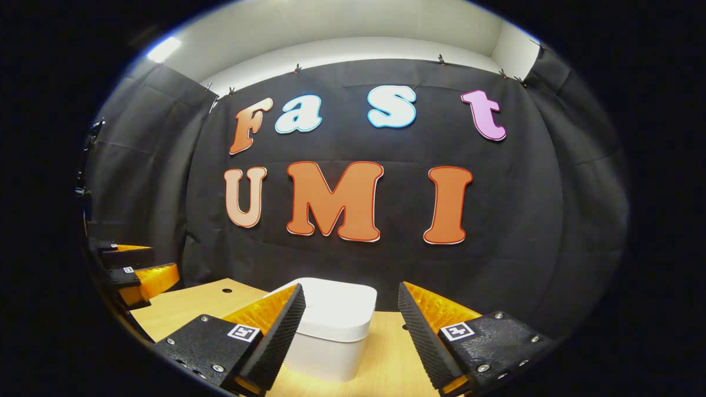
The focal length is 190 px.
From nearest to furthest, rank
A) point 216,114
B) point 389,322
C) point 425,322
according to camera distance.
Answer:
point 425,322, point 389,322, point 216,114

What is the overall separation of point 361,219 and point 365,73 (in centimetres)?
69.0

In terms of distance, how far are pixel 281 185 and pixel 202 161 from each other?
0.573 m

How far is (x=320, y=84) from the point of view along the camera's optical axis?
0.677 meters

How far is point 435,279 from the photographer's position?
0.587 meters

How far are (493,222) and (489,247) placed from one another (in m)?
0.108

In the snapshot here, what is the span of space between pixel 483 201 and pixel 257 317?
2.322ft

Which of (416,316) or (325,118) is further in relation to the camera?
(325,118)

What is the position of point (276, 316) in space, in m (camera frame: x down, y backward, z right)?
(0.083, -0.086, -0.047)

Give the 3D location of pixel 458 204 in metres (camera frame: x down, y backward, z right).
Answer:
(0.018, -0.567, 0.360)

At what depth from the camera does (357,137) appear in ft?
2.078

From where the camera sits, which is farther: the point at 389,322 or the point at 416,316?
the point at 389,322

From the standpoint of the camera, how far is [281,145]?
2.291 feet

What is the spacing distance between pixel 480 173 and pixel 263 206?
849 mm

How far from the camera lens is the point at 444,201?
0.577 m

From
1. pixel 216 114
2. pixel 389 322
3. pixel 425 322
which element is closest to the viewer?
pixel 425 322

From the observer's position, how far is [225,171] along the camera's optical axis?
0.772 meters

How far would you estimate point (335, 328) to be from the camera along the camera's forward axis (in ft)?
0.735

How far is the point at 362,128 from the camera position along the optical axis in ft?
2.064

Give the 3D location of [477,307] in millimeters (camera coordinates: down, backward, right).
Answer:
(522, -530, 544)

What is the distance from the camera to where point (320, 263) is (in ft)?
2.169

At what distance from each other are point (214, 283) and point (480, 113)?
1.515 m

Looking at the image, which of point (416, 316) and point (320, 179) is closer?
point (416, 316)
